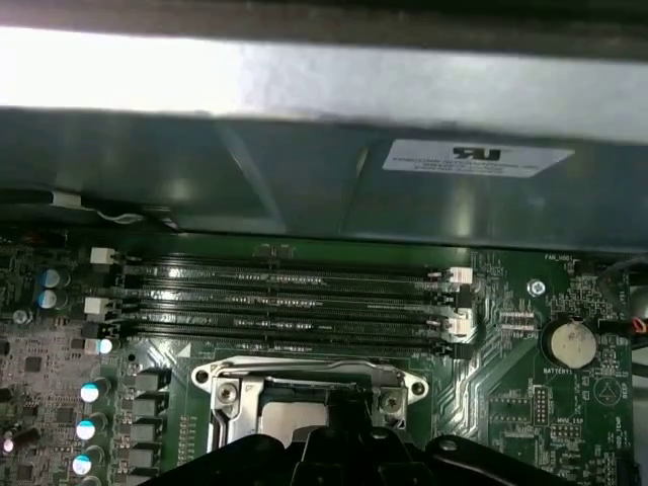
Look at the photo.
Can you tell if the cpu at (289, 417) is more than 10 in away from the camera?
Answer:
no
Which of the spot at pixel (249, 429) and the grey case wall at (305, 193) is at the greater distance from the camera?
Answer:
spot at pixel (249, 429)
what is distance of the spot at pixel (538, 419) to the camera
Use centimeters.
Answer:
17.5
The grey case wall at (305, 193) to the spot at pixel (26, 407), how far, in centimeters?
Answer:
16.3
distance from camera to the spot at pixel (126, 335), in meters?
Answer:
0.175
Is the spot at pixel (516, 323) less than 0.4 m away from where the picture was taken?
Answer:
yes
